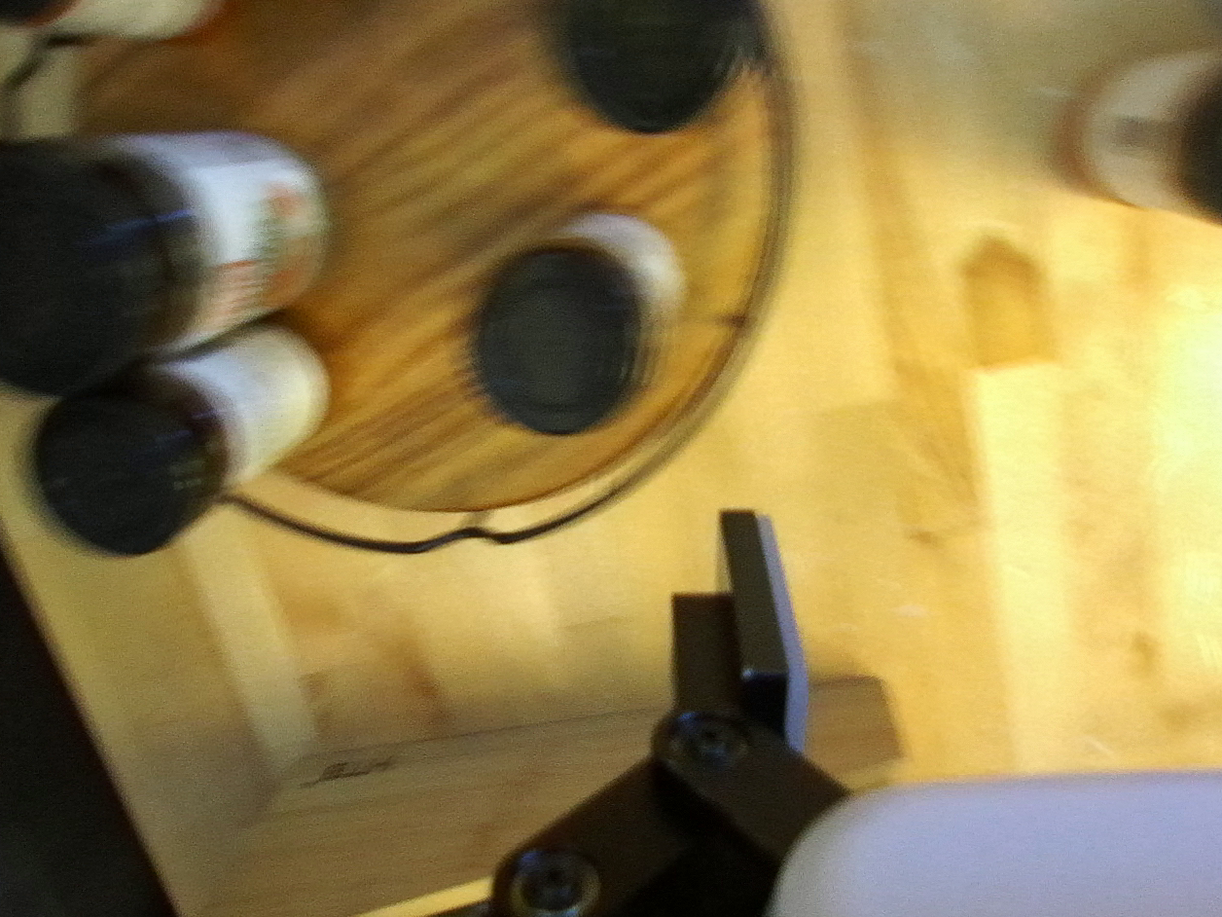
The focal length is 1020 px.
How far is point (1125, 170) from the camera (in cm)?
29.2
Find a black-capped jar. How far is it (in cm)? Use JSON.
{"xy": [119, 243], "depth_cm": 21.5}
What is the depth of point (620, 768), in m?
0.387
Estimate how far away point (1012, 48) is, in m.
0.326
